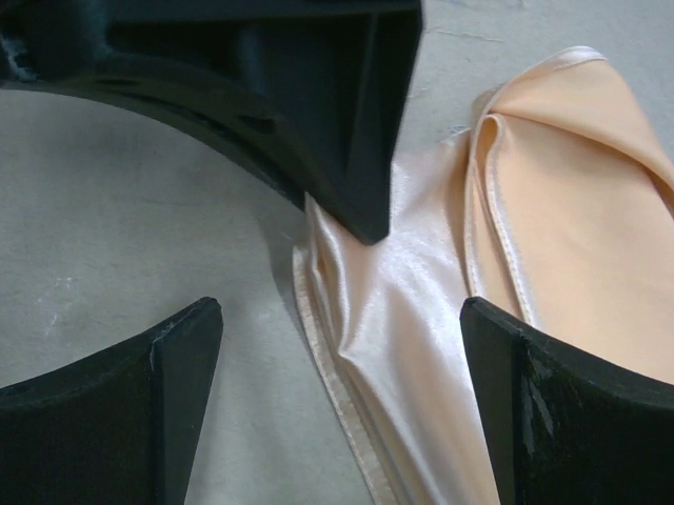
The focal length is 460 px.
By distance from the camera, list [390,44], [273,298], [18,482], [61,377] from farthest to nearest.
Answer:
[273,298] > [390,44] > [61,377] > [18,482]

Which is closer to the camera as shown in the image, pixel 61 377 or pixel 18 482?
pixel 18 482

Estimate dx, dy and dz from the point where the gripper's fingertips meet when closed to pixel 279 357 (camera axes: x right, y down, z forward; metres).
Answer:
(-0.021, 0.019, 0.010)

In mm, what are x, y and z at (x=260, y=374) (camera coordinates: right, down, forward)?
(-26, 42, 157)

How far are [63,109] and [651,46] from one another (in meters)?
0.292

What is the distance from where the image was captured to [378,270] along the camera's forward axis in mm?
170

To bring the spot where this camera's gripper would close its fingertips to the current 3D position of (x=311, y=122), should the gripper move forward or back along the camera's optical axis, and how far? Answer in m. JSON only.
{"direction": "back", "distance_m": 0.030}

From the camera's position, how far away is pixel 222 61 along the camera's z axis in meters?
0.092

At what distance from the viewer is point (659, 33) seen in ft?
0.822

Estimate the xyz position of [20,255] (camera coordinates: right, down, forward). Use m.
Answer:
(-0.110, 0.001, 0.160)

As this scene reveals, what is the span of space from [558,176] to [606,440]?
5.91 inches

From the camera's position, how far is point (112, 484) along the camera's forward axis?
8.1cm

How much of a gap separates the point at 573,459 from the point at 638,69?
24.0cm

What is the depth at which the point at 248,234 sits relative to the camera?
174 millimetres

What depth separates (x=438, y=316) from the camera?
0.554 ft

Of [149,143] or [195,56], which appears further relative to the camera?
[149,143]

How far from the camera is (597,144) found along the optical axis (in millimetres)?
191

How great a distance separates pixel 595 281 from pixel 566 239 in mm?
20

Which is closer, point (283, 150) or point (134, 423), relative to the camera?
point (134, 423)

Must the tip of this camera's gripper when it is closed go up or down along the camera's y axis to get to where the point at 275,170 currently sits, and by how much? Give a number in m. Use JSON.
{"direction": "up", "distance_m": 0.042}

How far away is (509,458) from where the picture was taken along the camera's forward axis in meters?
0.107

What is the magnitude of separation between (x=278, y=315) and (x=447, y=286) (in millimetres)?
64

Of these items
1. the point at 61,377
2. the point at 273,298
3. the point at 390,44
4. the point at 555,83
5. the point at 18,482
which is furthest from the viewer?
the point at 555,83

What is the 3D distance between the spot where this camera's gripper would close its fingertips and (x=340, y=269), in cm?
1.9

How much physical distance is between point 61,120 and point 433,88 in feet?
0.518

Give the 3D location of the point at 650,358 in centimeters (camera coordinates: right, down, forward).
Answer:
(12.3, 4.1, 17.4)

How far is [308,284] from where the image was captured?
0.170 meters
